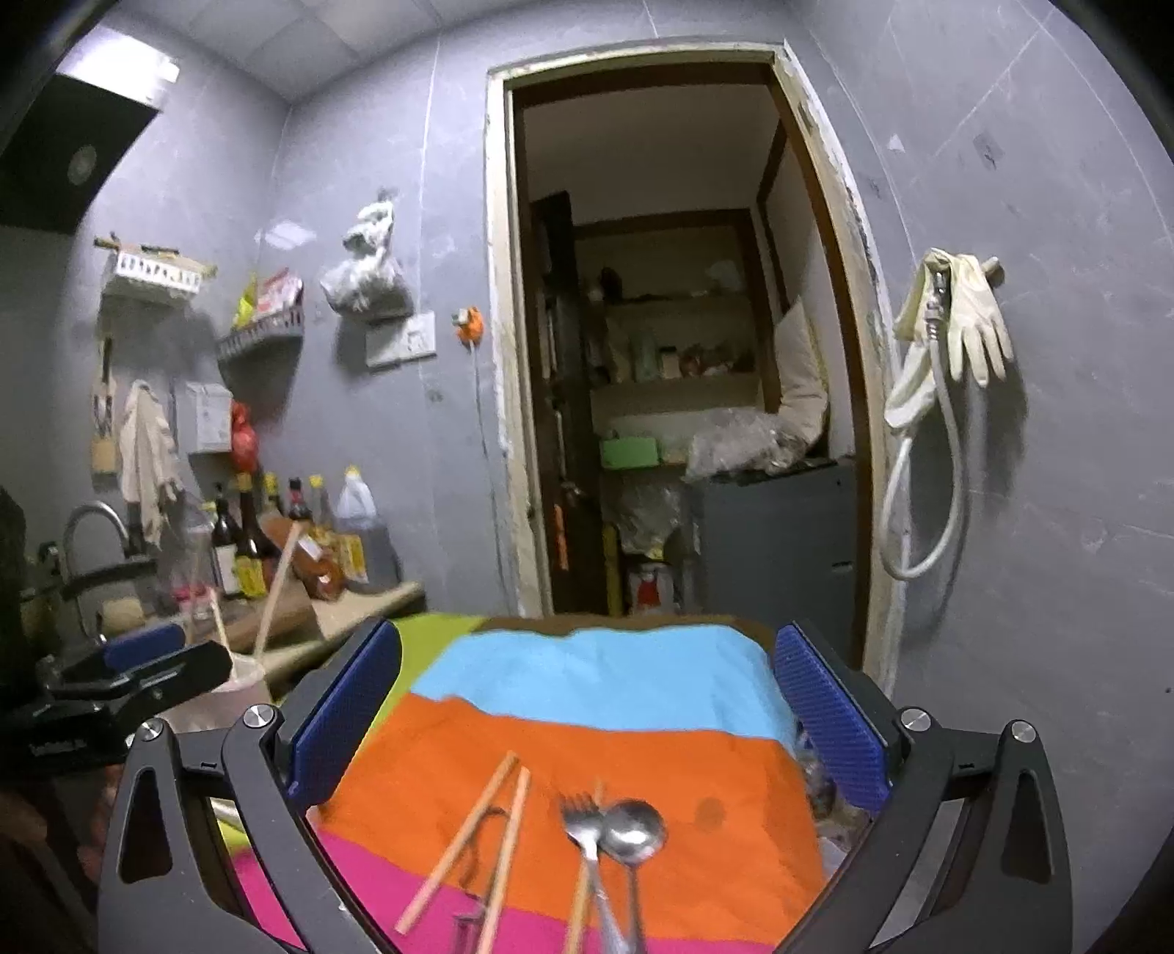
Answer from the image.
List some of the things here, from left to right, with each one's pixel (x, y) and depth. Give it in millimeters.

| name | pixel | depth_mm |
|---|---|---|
| dark glass bottle | [225, 532] | 759 |
| dark glass bottle | [253, 548] | 742 |
| dark glass bottle | [299, 511] | 881 |
| white plastic jug | [369, 561] | 798 |
| white plastic bag | [370, 285] | 757 |
| metal fork | [582, 818] | 233 |
| metal spoon | [634, 831] | 221 |
| green box | [634, 452] | 1931 |
| white plastic bag | [742, 439] | 1218 |
| white shower hose | [891, 564] | 612 |

